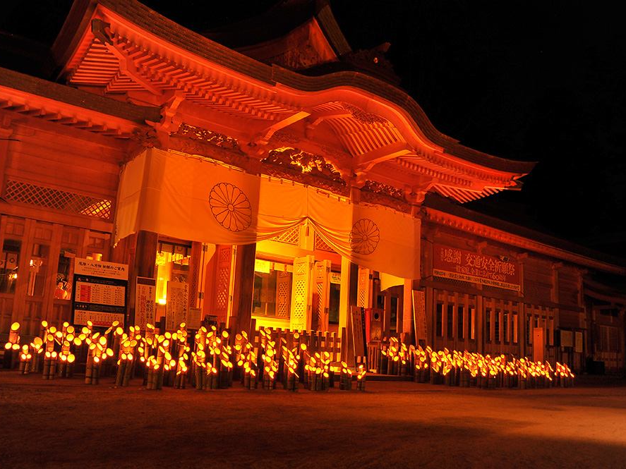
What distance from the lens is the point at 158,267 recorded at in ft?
39.6

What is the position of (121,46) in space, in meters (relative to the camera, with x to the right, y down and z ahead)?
(-2.66, -2.61, 7.63)

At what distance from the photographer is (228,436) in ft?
14.3

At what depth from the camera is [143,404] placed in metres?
5.66

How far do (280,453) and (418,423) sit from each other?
2.23 meters

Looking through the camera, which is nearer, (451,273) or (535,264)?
(451,273)

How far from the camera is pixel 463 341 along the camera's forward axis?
14035mm

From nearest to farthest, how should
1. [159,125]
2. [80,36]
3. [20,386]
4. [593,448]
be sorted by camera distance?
[593,448] → [20,386] → [80,36] → [159,125]

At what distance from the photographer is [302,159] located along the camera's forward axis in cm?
1094

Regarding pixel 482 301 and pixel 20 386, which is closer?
pixel 20 386

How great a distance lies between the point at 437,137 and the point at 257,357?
5556 mm

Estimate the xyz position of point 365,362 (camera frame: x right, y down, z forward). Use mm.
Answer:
(1070, 2628, 11305)

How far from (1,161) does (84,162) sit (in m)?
1.23

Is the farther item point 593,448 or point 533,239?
point 533,239

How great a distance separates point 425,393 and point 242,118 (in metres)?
5.77

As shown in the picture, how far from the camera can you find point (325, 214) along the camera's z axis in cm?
1099

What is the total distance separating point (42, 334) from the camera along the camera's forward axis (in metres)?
8.60

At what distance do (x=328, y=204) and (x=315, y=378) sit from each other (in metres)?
3.85

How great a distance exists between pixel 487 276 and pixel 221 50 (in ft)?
31.3

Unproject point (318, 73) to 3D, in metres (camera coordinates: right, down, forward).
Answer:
(0.10, -2.73, 9.37)

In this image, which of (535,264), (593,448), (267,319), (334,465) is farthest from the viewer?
(535,264)

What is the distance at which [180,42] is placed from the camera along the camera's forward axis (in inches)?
309

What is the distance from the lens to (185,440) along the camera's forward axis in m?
4.10
